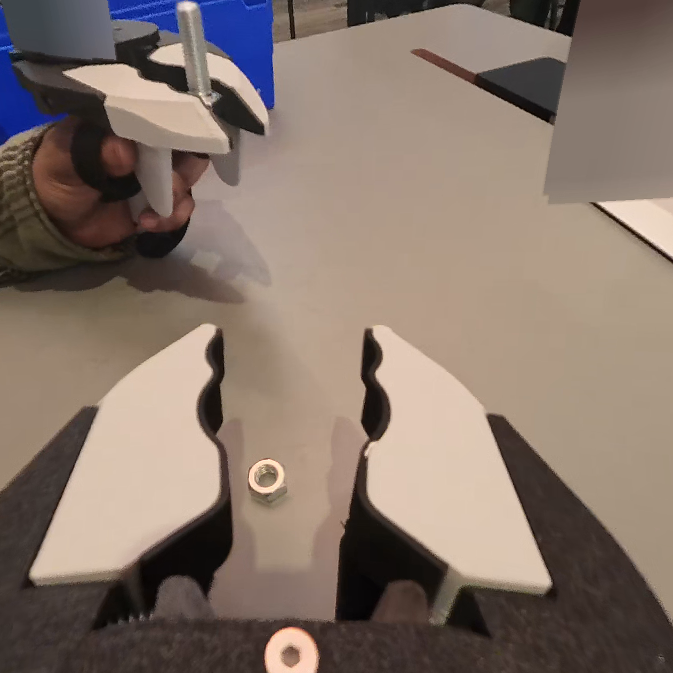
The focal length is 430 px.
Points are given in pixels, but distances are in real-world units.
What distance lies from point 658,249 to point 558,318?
9.6 centimetres

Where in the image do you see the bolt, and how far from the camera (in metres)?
[193, 48], 0.171 metres

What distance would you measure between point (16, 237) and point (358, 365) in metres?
0.234

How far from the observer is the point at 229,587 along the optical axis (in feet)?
0.529

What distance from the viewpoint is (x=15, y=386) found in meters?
0.232

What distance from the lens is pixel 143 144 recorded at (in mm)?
195

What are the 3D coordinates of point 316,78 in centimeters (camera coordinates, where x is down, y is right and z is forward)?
(-31.5, -3.0, 55.0)

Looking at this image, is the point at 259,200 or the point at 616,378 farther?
the point at 259,200

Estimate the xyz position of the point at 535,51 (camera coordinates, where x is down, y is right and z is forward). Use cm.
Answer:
(-33.9, 23.2, 56.5)

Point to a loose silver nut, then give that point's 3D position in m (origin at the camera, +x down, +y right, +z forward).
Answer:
(267, 480), at (0.067, -0.033, 0.193)

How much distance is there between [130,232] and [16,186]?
6.7 cm

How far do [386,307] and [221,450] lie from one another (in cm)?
20.1

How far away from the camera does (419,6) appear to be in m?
2.287

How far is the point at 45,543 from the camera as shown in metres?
0.059

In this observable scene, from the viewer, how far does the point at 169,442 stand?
0.079 m

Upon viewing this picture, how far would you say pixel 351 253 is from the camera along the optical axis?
1.012 feet

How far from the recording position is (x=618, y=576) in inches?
2.55
